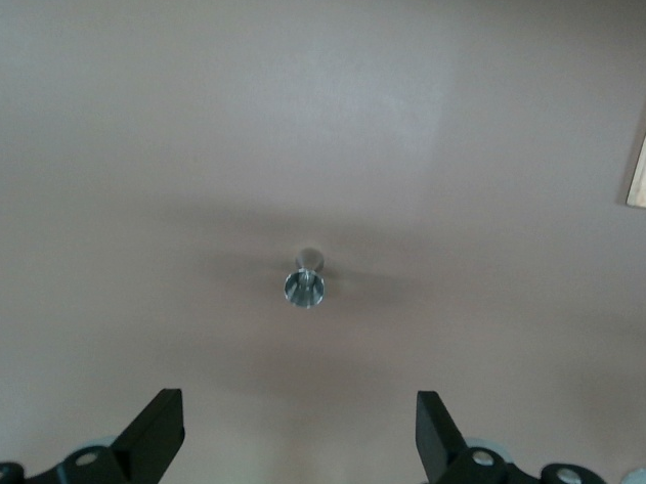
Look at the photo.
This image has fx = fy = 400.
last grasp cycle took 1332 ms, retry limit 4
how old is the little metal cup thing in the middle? The photo doesn't show how old it is, so I can't tell.
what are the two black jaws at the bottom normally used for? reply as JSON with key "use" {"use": "gripping and holding objects"}
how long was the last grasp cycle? The last grasp cycle took 1332 ms.
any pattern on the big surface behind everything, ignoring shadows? No, it looks plain
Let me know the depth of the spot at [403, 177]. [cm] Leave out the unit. 54.4
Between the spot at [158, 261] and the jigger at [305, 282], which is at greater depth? spot at [158, 261]
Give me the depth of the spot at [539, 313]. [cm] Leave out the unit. 58.5
